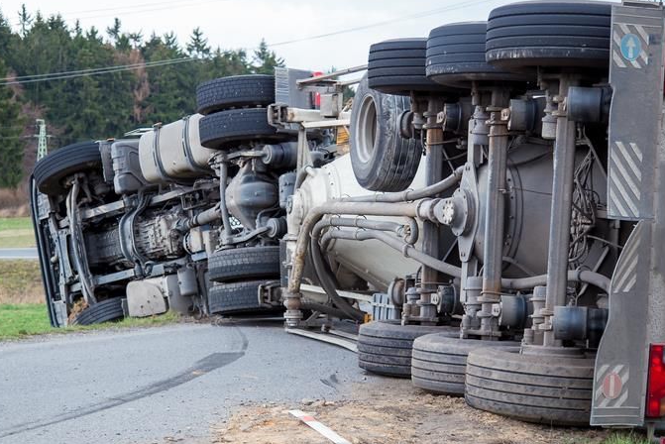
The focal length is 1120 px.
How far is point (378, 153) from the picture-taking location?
8.52 m

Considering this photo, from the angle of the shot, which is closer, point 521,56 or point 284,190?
point 521,56

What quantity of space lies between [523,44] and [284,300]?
4.77 metres

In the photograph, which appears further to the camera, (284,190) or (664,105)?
(284,190)

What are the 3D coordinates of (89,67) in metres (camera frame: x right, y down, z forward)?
(-12.37, -7.85, 56.86)

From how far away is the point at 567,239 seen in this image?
19.1ft

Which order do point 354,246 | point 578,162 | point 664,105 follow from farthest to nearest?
point 354,246
point 578,162
point 664,105

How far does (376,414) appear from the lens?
6.14 metres

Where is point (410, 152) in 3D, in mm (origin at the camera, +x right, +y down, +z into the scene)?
(588, -525, 8431)

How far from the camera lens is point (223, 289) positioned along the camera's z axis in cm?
1174

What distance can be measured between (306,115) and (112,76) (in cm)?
4695

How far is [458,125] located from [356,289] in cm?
311

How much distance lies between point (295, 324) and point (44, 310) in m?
10.8

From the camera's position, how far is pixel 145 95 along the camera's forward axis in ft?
189

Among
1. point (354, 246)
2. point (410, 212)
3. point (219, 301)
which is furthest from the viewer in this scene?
point (219, 301)

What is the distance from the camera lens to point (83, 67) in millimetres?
56886

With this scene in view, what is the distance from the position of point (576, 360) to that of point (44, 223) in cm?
1203

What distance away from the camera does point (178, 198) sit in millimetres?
14607

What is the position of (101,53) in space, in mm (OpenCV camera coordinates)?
(-12019, -8792, 58115)

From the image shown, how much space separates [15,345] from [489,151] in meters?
5.35

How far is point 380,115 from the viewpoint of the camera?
27.6 ft

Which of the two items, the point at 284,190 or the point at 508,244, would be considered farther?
the point at 284,190

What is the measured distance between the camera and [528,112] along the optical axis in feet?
21.5
